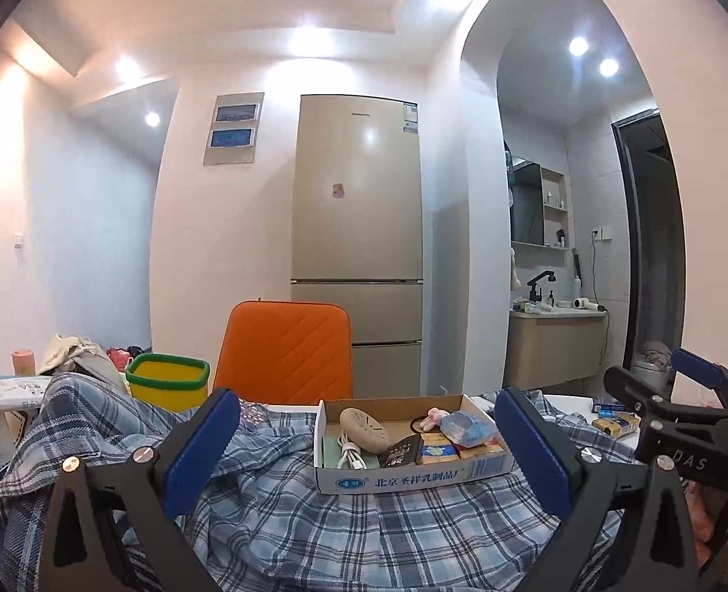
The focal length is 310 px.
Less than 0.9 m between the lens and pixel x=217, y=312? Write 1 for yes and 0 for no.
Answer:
0
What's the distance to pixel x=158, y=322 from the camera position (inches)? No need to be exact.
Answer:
60
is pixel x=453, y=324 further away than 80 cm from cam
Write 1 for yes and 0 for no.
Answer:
1
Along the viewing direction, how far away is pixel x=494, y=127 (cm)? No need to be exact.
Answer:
132
